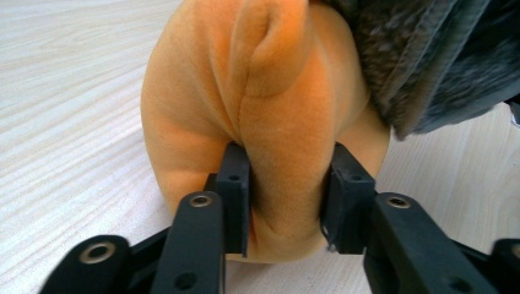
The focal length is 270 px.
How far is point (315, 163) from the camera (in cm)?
7.9
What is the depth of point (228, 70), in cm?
7.5
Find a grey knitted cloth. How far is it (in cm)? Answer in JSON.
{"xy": [439, 45], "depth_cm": 9.4}
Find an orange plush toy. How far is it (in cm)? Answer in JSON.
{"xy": [255, 83], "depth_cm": 7.2}
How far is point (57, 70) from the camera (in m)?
0.21
